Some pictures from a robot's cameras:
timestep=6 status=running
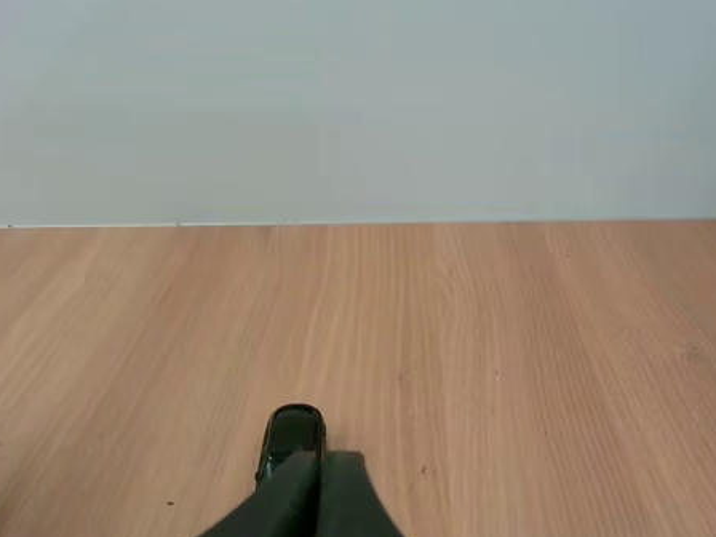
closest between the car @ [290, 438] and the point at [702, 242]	The car @ [290, 438]
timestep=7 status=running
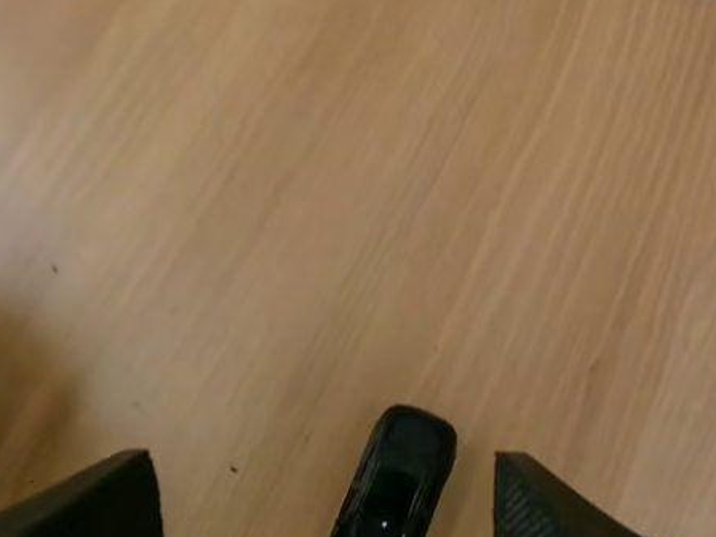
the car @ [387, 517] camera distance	0.18 meters
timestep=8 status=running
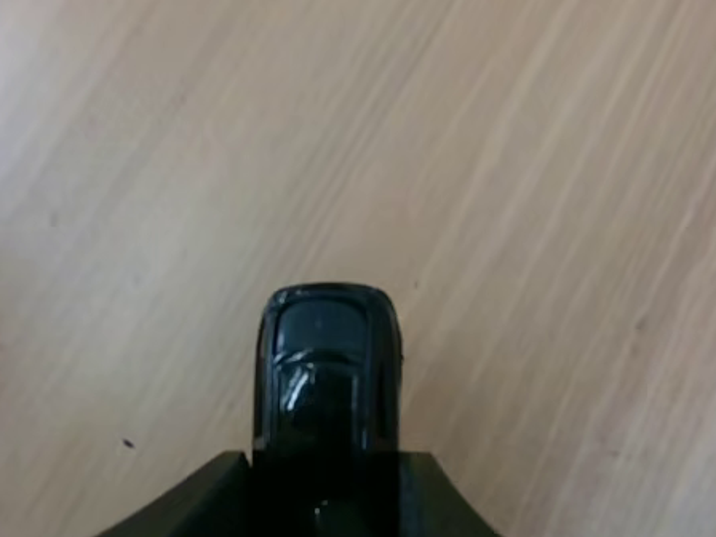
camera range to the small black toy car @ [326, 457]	0.11 meters
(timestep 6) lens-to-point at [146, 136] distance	0.47 meters
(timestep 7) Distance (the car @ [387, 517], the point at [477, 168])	0.14 meters
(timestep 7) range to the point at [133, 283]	0.24 meters
